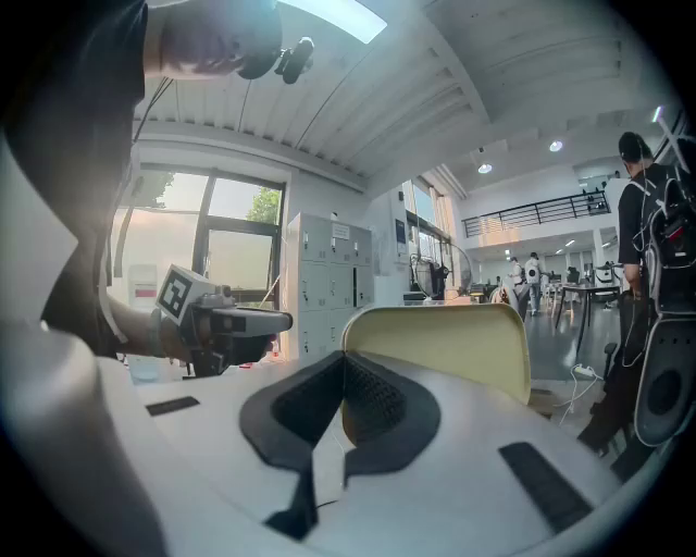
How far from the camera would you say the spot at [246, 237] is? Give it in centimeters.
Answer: I'd say 184.8 centimeters.
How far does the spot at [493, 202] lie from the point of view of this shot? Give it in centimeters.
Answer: That's 490.0 centimeters.
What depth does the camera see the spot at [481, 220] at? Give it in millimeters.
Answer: It's roughly 5388 millimeters from the lens.
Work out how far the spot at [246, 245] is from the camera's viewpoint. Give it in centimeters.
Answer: The camera is 184.8 centimeters from the spot at [246, 245].
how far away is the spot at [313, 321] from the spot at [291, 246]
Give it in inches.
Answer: roughly 29.8 inches
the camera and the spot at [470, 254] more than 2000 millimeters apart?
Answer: yes
